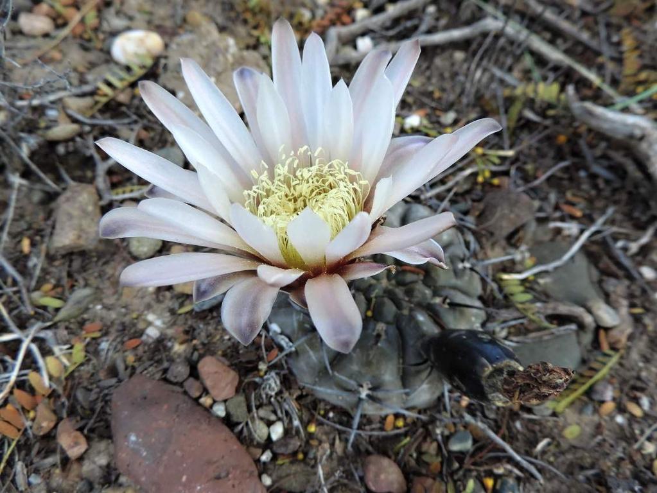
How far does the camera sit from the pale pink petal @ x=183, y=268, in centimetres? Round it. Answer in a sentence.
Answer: The camera's distance to the pale pink petal @ x=183, y=268 comes out to 10 centimetres.
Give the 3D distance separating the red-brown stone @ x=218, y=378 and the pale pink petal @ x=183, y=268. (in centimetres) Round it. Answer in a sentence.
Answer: Measured point to point, the red-brown stone @ x=218, y=378 and the pale pink petal @ x=183, y=268 are 4 centimetres apart.
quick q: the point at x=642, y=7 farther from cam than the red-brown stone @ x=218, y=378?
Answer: yes
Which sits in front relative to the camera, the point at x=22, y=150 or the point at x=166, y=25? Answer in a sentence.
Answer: Looking at the point at x=22, y=150 and the point at x=166, y=25, the camera sits closer to the point at x=22, y=150.
